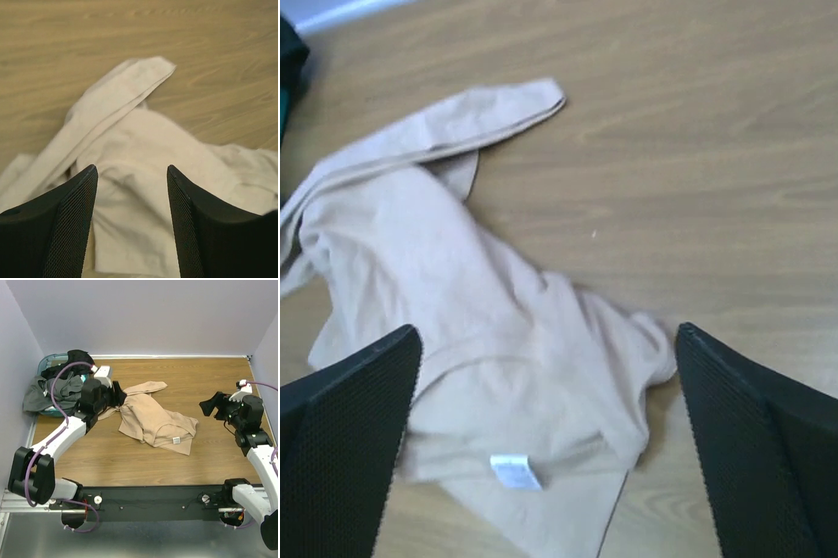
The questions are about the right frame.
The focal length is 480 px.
fingertip approach offset of the shirt at column 549, row 341 (centimeters): 11.1
